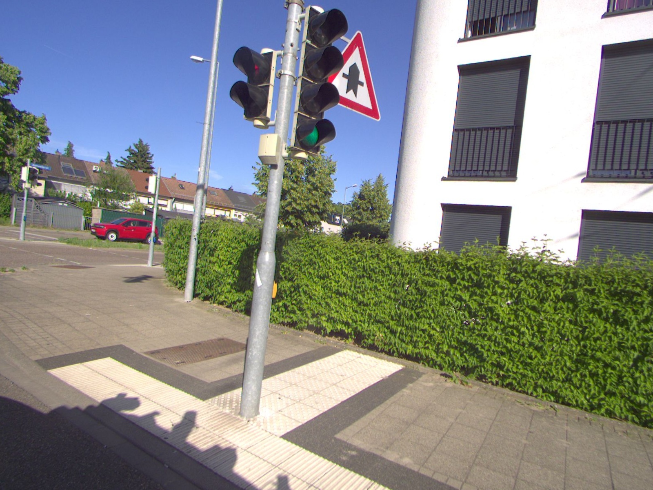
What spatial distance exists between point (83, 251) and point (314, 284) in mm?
15317

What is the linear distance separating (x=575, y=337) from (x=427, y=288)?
1.68 metres

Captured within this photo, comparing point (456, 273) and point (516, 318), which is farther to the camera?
point (456, 273)

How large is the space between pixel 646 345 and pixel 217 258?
6418mm

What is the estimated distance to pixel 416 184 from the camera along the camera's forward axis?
8.93 metres

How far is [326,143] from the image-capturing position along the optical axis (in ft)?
10.6

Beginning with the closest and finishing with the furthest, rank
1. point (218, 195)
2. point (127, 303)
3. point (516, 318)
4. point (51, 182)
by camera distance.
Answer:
point (516, 318) < point (127, 303) < point (51, 182) < point (218, 195)

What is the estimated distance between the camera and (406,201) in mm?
9142

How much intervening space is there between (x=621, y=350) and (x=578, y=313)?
505 millimetres

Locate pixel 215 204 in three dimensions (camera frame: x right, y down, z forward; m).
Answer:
(-17.03, -5.92, 62.59)

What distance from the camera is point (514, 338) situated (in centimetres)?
453

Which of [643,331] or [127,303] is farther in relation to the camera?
[127,303]

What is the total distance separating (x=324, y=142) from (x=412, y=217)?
19.7 ft

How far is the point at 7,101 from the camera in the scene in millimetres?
29153

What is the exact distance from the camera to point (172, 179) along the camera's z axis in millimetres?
63210

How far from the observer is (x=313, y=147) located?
127 inches

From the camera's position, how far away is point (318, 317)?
632 centimetres

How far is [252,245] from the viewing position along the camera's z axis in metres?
6.89

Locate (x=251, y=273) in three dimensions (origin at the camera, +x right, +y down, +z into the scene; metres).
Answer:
(-1.26, 0.46, 6.83)

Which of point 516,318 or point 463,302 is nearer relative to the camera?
point 516,318

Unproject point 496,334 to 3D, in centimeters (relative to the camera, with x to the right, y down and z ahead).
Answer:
(199, 101, 460)

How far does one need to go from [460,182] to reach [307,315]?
4408mm

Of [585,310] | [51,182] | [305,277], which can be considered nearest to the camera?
[585,310]
